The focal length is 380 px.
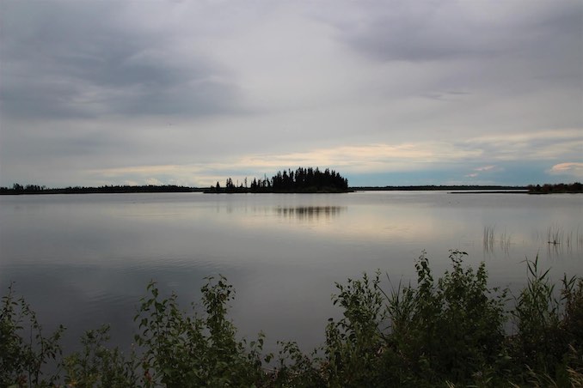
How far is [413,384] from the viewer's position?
26.2 ft

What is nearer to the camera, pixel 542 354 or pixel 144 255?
pixel 542 354

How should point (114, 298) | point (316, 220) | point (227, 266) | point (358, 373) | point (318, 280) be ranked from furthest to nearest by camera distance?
1. point (316, 220)
2. point (227, 266)
3. point (318, 280)
4. point (114, 298)
5. point (358, 373)

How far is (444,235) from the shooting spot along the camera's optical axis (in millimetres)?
42844

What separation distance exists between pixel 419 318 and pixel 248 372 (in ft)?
17.4

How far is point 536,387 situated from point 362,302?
211 inches

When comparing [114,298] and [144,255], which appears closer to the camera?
[114,298]

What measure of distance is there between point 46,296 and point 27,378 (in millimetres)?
10488

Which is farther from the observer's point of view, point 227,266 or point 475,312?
point 227,266

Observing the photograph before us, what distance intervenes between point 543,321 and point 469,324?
6.36ft

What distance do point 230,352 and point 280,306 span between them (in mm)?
9801

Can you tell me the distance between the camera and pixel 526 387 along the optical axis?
7.57m

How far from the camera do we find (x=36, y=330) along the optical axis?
14.9 meters

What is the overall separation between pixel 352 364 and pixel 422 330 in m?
2.66

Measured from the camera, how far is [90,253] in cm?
3425

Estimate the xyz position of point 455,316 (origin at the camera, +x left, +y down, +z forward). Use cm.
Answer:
(-408, 305, 952)

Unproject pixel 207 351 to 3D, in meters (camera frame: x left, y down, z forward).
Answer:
(1.89, 3.55, 8.61)

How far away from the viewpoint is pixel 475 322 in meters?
10.3

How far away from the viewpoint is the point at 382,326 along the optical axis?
552 inches

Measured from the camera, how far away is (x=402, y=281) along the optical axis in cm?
2170

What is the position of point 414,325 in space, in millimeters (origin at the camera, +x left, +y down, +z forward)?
(-3521, 3793, 10992)

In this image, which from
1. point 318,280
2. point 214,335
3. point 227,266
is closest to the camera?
point 214,335

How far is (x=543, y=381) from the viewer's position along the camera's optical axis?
827 cm
